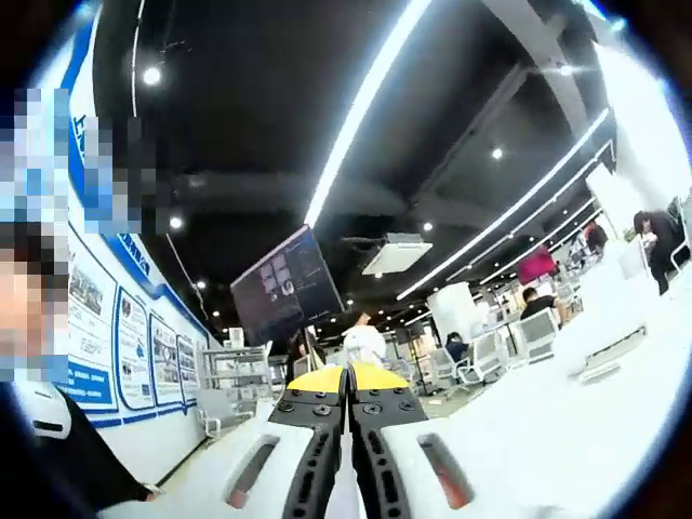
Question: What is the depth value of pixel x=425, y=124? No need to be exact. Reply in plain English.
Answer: Pixel x=425, y=124 appears at a camera distance of 2.00m.

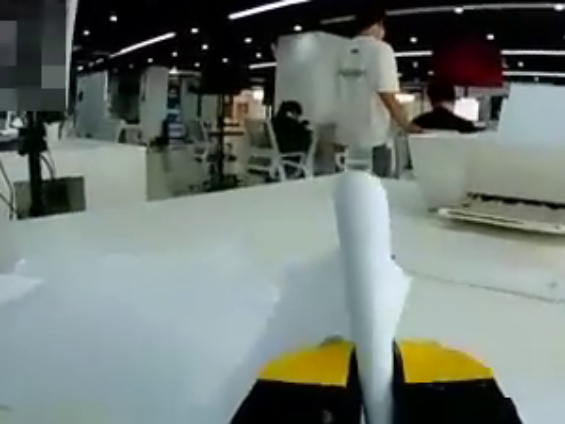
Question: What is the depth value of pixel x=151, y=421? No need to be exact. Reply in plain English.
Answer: Pixel x=151, y=421 appears at a camera distance of 0.20m.

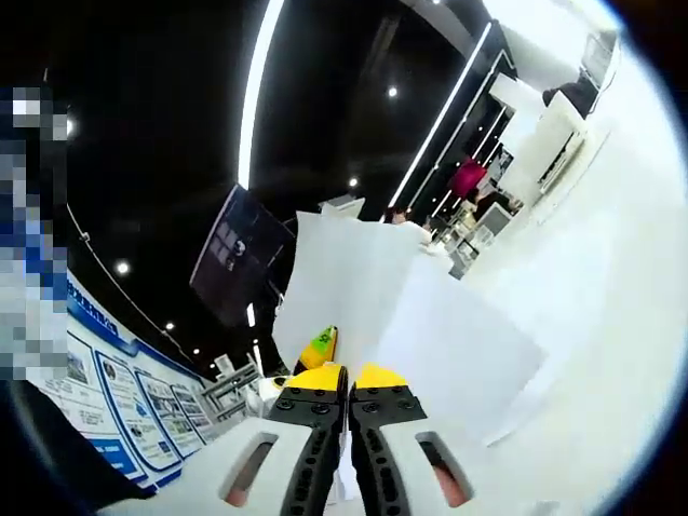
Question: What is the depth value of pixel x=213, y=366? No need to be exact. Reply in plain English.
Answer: Pixel x=213, y=366 appears at a camera distance of 4.59m.

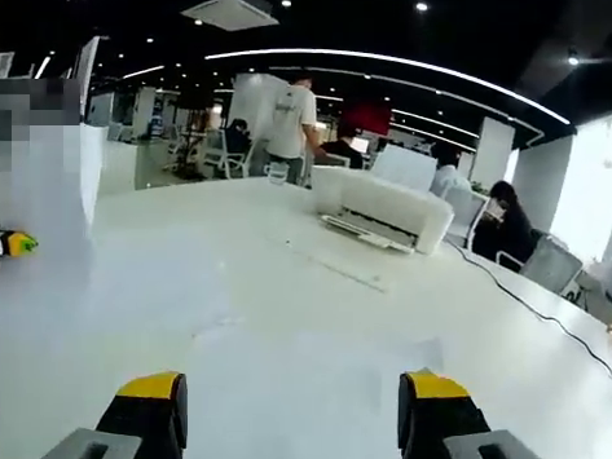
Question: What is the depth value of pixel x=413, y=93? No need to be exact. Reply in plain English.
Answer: Pixel x=413, y=93 appears at a camera distance of 5.01m.

